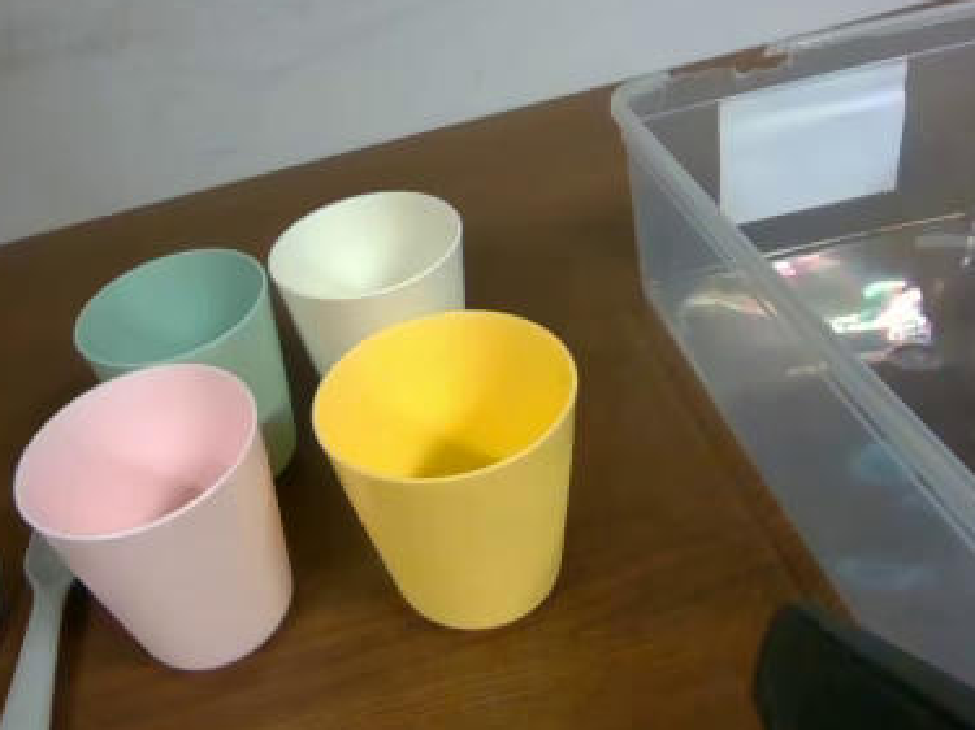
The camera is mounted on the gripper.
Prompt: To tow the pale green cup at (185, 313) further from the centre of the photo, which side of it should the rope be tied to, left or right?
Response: Left.

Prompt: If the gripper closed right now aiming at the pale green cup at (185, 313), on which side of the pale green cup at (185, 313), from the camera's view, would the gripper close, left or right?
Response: Right.

